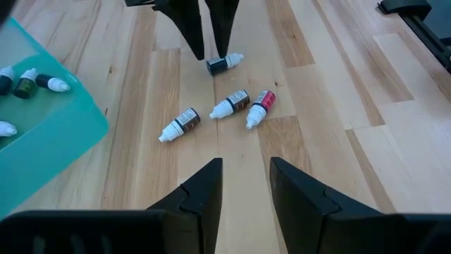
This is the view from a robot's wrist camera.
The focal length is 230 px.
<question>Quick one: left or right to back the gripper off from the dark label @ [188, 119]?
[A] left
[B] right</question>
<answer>B</answer>
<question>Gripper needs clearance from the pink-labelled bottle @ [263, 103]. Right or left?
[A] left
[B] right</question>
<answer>A</answer>
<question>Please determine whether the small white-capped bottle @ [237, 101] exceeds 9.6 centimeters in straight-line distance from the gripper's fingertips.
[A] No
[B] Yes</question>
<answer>B</answer>
